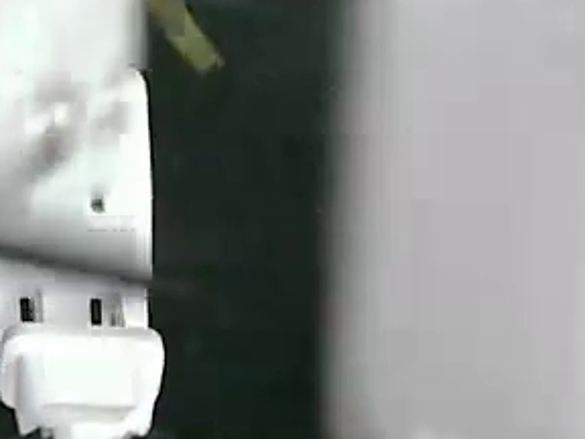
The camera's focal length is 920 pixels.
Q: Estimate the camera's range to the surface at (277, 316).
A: 178 mm.
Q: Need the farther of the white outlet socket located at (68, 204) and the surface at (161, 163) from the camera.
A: The surface at (161, 163).
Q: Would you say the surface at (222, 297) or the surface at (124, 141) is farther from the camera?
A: The surface at (222, 297).
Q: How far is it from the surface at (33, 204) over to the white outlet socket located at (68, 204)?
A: 5 mm.
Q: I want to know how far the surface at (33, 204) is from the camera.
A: 137 mm.
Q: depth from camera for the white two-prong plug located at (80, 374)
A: 123 mm.
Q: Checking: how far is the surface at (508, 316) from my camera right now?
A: 177 mm.
